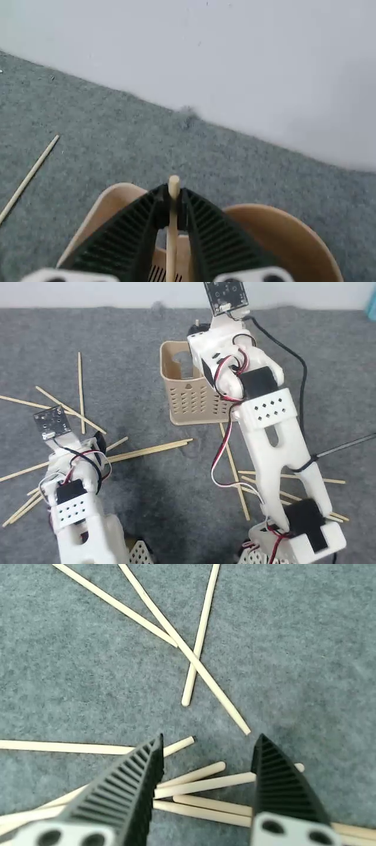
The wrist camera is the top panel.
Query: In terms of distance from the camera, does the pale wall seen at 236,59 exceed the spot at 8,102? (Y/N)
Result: N
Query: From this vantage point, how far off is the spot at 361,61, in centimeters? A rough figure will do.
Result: The spot at 361,61 sits about 27 centimeters away.
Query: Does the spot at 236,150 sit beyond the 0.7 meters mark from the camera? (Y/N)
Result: N
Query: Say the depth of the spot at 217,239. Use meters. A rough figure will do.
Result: The camera is 0.09 meters from the spot at 217,239.
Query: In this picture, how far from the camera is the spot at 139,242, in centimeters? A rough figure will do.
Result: Somewhere near 9 centimeters.
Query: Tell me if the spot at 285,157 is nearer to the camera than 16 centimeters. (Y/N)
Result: N
